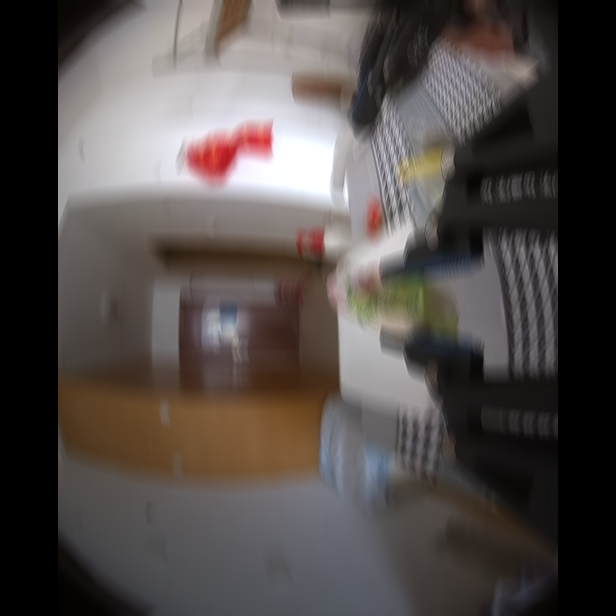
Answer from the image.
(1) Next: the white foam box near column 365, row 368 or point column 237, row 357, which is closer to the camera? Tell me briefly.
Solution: Should be the white foam box near column 365, row 368.
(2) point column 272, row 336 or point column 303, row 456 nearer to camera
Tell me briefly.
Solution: Point column 303, row 456 is closer.
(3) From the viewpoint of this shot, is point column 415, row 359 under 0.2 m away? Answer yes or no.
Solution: Yes.
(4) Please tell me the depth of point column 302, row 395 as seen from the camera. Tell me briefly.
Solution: Approximately 1.42 m.
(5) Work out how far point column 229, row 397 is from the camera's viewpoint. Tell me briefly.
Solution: It's 1.28 m away.
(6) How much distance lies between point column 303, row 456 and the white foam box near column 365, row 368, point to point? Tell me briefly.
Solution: My estimate is 1.39 m.
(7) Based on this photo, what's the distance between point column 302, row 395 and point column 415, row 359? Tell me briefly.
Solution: Estimated: 1.45 m.
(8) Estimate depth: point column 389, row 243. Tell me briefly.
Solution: Looks like 0.23 m.
